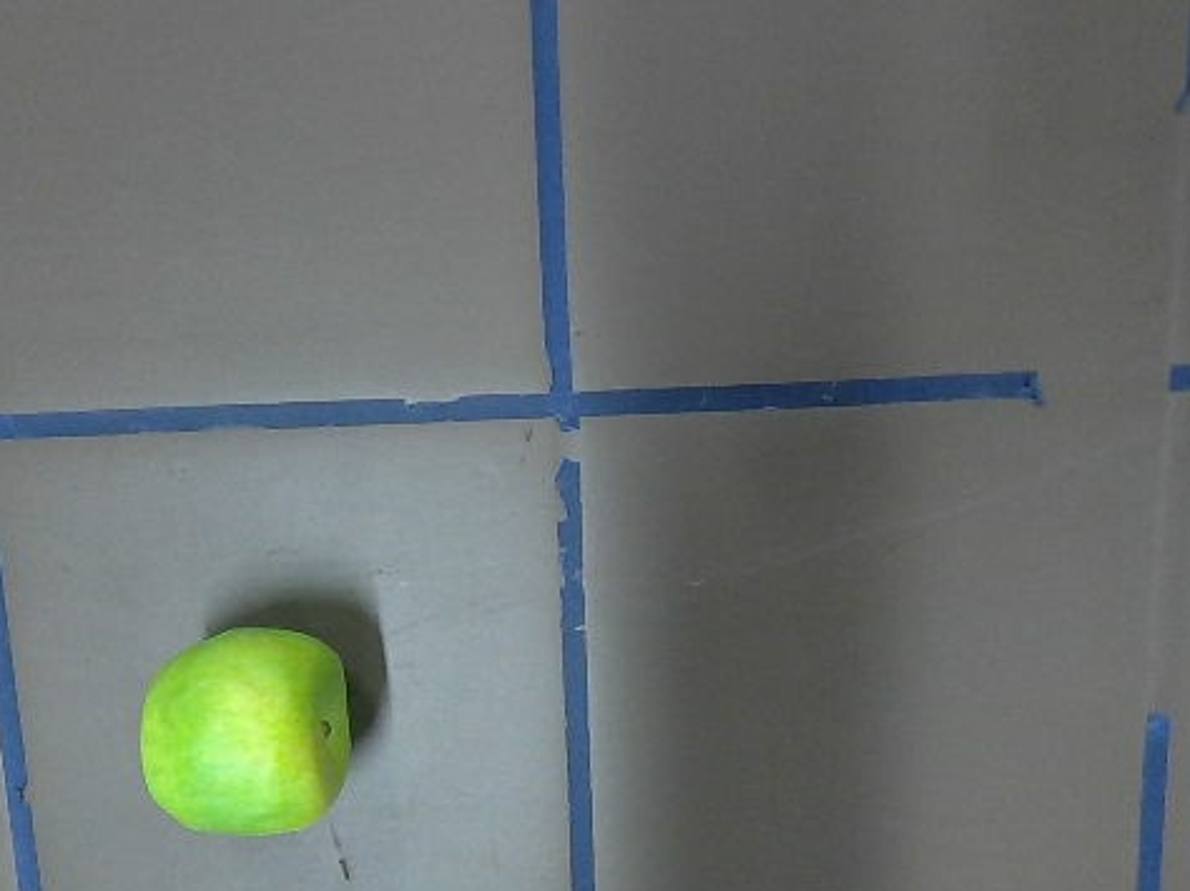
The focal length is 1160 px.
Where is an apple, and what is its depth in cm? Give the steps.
Position in the image: (244, 719)
Opposite edges: (141, 731), (347, 731)
Size in the image = 347 - 141 = 206 px
Actual size ≈ 7.5 cm
Depth = focal length * actual size / size in the image = 1160 * 7.5 / 206 = 42.2 cm
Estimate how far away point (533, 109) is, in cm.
43.8
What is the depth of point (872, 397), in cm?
45.6
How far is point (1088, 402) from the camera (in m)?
0.454
